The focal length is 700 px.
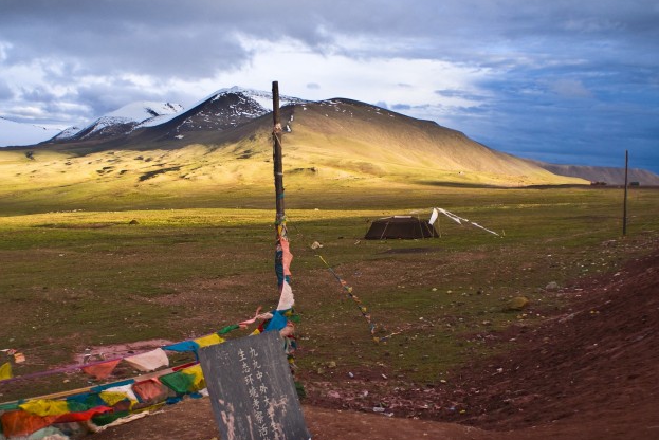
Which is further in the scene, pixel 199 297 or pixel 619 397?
pixel 199 297

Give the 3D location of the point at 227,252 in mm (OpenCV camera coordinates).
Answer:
(-6059, 1931, 41544)

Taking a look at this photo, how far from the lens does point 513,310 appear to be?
21394 mm

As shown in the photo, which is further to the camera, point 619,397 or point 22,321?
point 22,321

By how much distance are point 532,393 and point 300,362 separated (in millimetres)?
5579

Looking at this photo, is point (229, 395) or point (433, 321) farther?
point (433, 321)

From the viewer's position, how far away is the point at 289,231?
5700 centimetres

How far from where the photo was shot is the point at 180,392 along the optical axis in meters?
9.78

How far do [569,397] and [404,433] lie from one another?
11.5 feet

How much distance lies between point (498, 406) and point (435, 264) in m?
21.0

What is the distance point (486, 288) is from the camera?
2612cm

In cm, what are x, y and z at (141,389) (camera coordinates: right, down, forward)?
(-257, 232, 943)

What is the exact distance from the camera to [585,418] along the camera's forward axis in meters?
10.4

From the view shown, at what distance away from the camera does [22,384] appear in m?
14.7

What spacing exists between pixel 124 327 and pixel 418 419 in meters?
11.5

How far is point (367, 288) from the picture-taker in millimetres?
27763

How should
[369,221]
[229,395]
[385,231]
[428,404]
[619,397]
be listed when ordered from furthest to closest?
[369,221] → [385,231] → [428,404] → [619,397] → [229,395]

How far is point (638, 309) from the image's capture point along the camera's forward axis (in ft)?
54.5

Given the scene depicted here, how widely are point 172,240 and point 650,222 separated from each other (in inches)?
1375

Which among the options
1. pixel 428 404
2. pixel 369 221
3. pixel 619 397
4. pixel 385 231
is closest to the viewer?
pixel 619 397

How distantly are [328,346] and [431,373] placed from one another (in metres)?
3.52

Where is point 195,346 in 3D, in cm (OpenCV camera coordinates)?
(-185, 174, 952)

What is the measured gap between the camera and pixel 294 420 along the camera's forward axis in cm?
879
